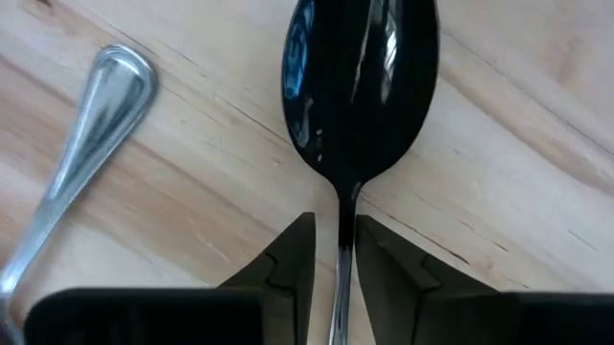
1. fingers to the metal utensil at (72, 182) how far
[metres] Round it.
0.10
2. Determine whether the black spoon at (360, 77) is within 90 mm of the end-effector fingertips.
Yes
